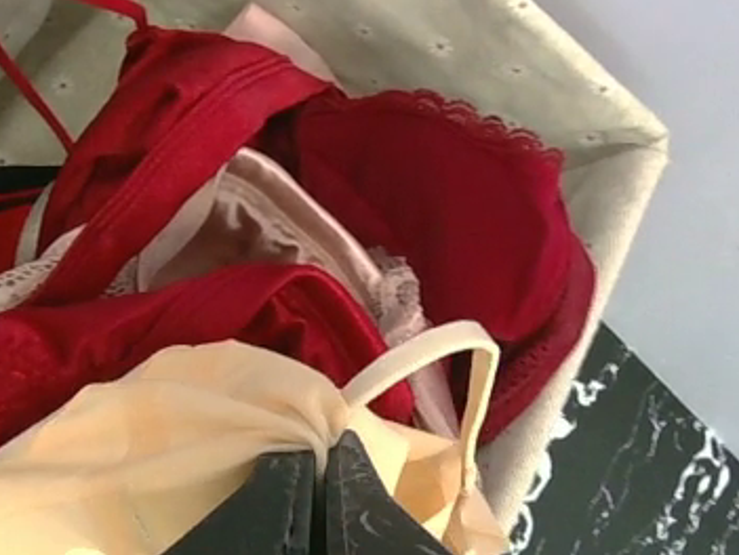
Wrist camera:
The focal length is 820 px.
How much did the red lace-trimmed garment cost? Can't tell from the photo.
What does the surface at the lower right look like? It is black with white marble-like veins.
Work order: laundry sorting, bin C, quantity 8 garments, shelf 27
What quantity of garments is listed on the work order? The work order lists 8 garments.
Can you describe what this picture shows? A dark gripper is pinching a pale yellow-orange piece of fabric with a loop, above red and pink satiny garments in a cream fabric-lined container.
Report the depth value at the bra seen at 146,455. ~0.137 m.
